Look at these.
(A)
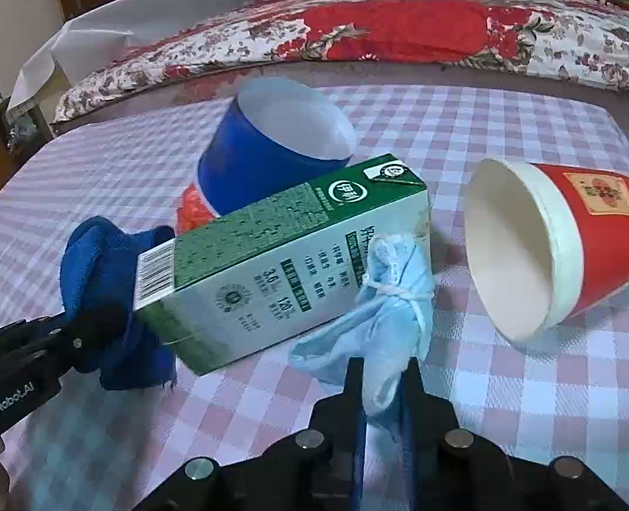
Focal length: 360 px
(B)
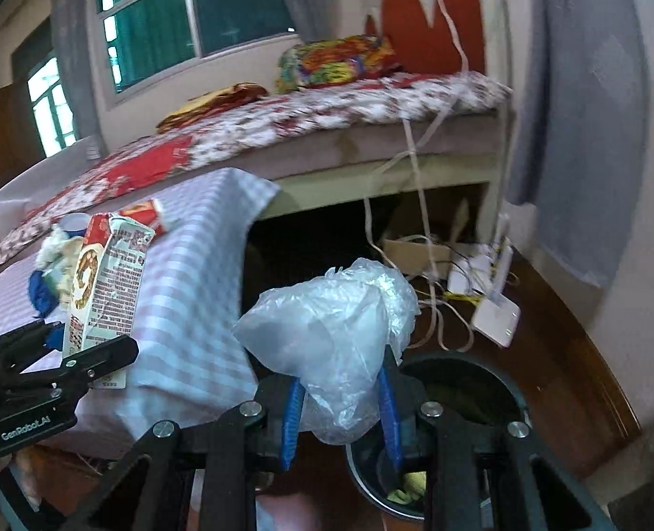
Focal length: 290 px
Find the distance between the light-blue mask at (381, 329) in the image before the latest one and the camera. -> 4.5 in.
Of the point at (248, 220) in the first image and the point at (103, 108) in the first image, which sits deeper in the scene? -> The point at (103, 108) in the first image.
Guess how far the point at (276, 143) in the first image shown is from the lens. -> 6.0 in.
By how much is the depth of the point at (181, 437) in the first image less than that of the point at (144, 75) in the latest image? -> 58.2 in.
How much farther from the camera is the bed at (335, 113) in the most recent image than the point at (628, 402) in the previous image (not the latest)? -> 19.2 in.
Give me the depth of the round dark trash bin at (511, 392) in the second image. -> 11.9 in.
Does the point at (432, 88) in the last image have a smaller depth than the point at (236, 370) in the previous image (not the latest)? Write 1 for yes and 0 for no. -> 0
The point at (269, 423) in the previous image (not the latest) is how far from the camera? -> 5.5 in.
